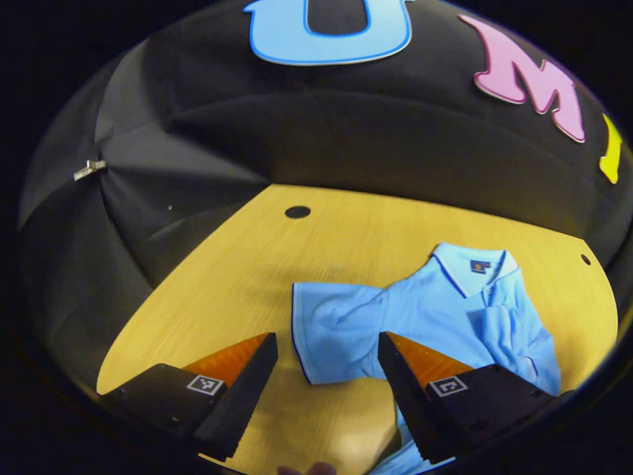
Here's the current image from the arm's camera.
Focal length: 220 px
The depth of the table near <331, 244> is 33.9 cm.
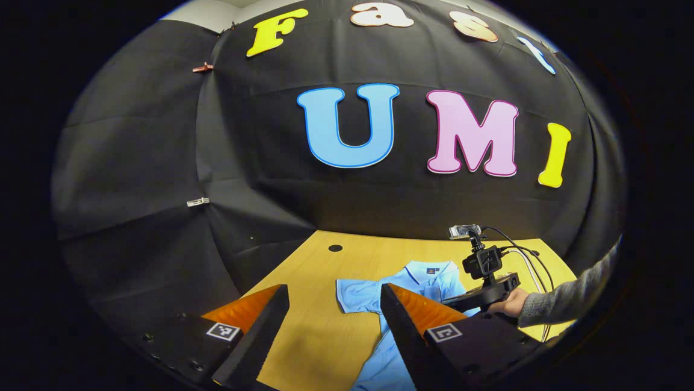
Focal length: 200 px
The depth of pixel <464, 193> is 58.9 cm.
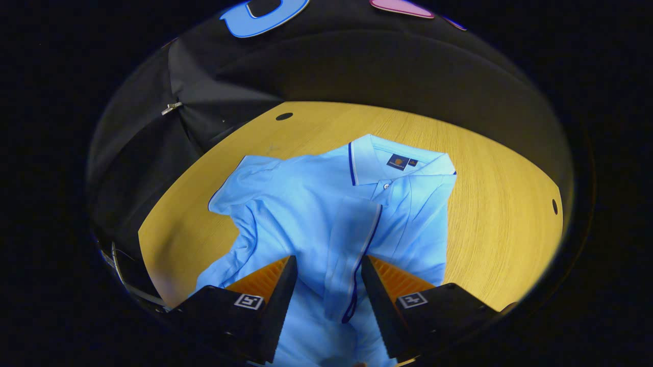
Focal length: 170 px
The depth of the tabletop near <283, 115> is 41.1 cm.
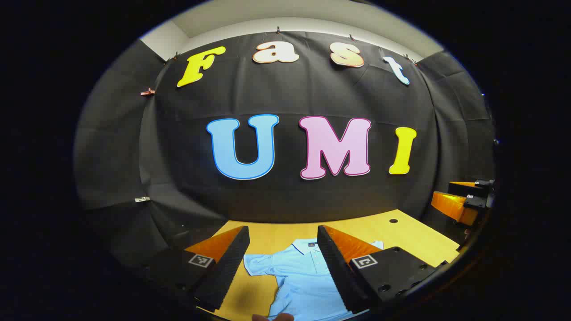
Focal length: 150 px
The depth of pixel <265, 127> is 62.5 cm.
